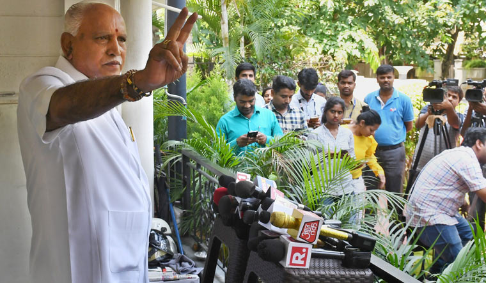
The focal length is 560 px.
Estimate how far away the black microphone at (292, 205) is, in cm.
203.7
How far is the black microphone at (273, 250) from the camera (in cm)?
183.8
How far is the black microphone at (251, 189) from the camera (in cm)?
213.7
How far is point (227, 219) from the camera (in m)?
2.23
